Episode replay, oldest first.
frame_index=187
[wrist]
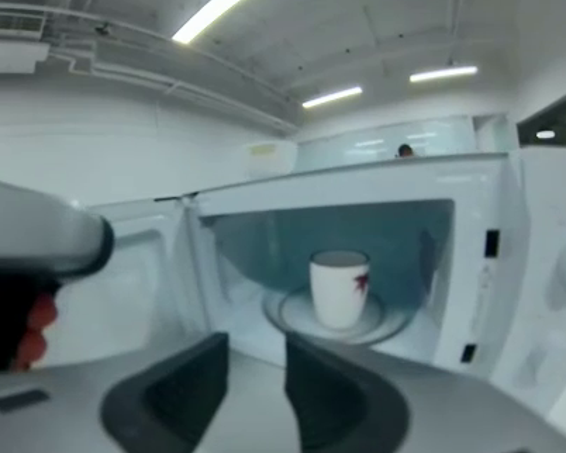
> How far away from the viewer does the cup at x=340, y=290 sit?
0.25 m
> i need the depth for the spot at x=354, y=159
5.06 m
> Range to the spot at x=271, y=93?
4.60 m
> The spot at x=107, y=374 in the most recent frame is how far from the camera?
0.15 m
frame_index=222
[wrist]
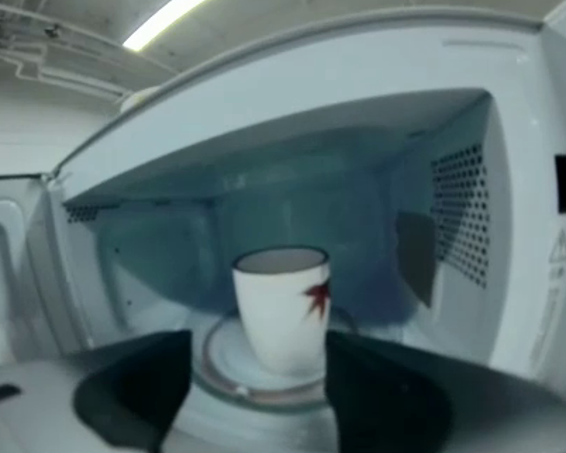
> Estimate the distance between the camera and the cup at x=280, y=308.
0.14 m
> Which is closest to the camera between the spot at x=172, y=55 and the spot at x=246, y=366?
The spot at x=246, y=366
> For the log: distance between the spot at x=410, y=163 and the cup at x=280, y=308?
0.16 m
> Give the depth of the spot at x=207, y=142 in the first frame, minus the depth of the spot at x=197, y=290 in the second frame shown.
3.25 m
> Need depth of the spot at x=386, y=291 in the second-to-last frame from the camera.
0.35 m
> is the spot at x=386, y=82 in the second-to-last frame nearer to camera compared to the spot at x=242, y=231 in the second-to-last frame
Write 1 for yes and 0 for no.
0
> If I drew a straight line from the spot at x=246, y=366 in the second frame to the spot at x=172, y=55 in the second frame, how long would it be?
4.43 m
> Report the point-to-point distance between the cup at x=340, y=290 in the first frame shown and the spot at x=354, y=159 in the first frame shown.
5.37 m
